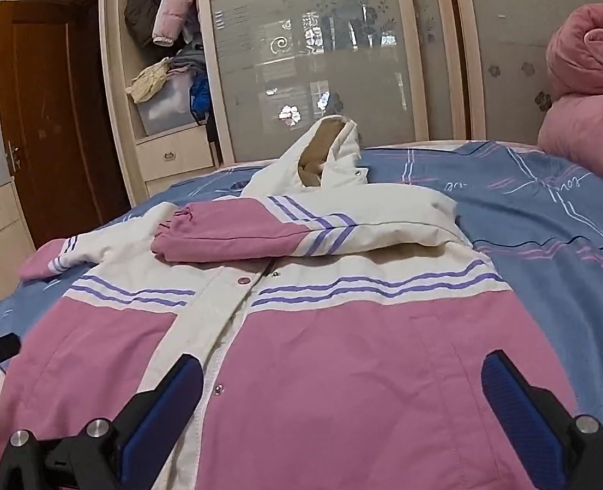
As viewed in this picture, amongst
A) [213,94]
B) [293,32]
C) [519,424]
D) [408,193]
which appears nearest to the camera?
[519,424]

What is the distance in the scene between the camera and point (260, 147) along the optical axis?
1.307 meters

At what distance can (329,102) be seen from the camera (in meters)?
1.170

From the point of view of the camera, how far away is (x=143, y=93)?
1335 millimetres

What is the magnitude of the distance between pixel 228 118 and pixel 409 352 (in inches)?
50.06

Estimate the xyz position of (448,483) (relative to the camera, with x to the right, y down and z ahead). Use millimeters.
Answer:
(79, 135, 140)

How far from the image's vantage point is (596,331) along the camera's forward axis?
0.619ft

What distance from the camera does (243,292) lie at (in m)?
0.356

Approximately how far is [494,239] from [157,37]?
57.75 inches

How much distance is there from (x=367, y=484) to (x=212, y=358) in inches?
6.47

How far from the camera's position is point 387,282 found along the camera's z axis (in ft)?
0.989

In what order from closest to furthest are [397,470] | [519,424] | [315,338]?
[519,424] → [397,470] → [315,338]

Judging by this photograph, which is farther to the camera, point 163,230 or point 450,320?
point 163,230

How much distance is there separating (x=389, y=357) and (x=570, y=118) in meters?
0.851

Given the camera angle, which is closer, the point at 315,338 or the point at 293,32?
the point at 315,338

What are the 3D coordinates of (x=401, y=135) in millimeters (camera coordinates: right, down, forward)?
(358, -407, 1158)

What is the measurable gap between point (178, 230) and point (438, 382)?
39.5cm

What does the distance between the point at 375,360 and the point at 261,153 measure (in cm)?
120.4

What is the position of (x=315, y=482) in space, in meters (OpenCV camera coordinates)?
(0.004, 0.141, 0.165)

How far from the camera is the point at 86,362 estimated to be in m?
0.267

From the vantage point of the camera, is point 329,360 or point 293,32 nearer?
point 329,360

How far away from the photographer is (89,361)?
0.875 feet

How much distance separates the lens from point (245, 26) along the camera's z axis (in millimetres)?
1100
